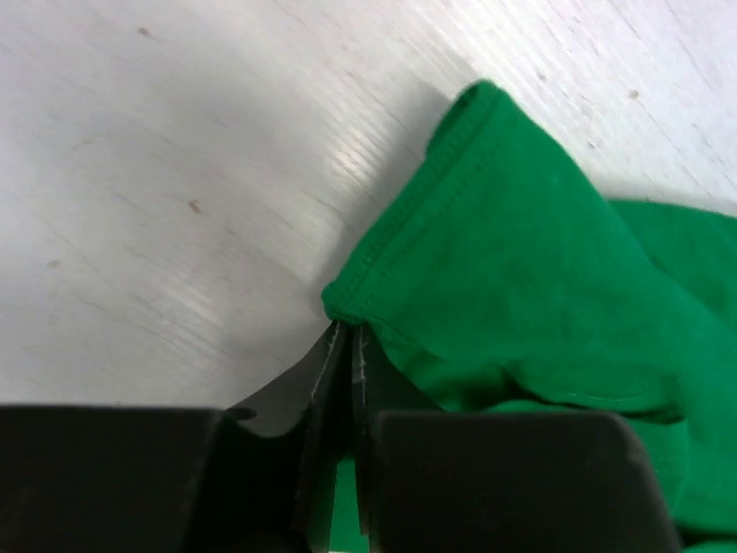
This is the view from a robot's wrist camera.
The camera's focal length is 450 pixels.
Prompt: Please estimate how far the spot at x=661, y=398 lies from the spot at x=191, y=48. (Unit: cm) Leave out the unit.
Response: 18.2

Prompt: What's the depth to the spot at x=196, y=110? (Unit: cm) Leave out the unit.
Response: 12.1

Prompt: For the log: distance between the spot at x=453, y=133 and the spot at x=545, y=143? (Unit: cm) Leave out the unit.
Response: 2.8

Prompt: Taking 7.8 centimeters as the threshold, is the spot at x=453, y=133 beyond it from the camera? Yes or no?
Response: Yes

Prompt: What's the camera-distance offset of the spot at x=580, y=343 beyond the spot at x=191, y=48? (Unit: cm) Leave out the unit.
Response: 2.5

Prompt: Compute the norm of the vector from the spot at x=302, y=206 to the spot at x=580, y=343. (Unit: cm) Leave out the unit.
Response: 9.7

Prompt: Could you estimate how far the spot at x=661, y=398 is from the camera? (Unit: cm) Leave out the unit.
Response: 15.4

